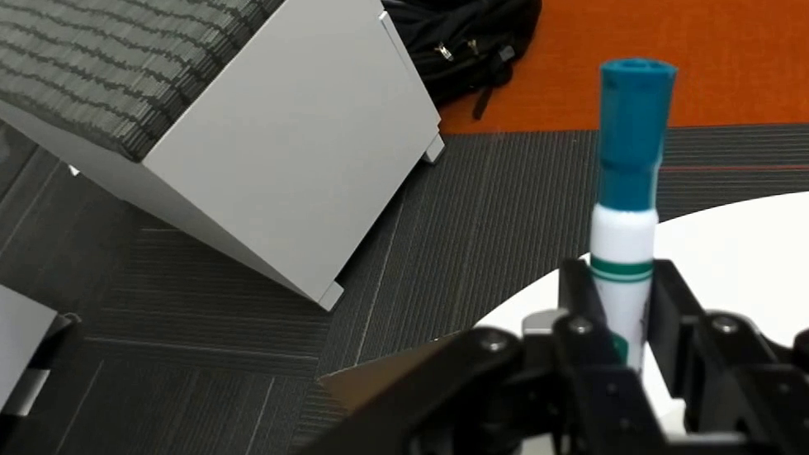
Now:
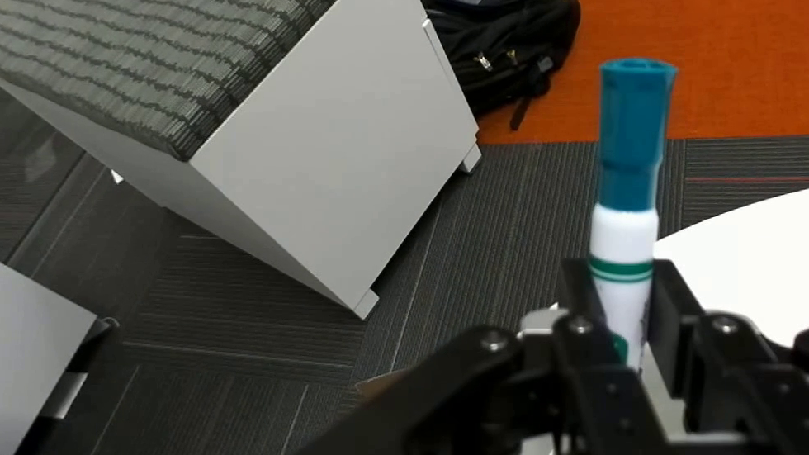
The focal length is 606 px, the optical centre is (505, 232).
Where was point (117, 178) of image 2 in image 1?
[74, 171]
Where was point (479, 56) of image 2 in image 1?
[439, 46]
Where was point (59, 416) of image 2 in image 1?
[22, 413]
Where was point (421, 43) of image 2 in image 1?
[378, 36]
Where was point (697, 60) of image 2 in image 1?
[656, 49]
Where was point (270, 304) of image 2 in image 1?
[234, 297]
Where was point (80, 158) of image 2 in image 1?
[34, 150]
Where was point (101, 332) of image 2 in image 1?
[62, 328]
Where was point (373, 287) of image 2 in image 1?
[338, 279]
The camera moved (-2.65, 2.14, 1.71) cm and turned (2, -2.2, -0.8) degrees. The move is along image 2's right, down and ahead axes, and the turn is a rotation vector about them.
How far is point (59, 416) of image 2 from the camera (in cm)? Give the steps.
Match in image 1: (22, 413)
Lens distortion: small
Corrected for the turn = (22, 413) rotated by (-2, 2.2, 0.8) degrees = (52, 424)
Disparity in y = 424 - 416 = 8 px, too small to triangulate
Depth ≈ 117.9 cm
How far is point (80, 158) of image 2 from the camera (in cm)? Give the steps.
Match in image 1: (34, 150)
Lens distortion: small
Corrected for the turn = (34, 150) rotated by (-2, 2.2, 0.8) degrees = (73, 167)
Disparity in y = 167 - 158 = 9 px, too small to triangulate
Depth ≈ 162.3 cm
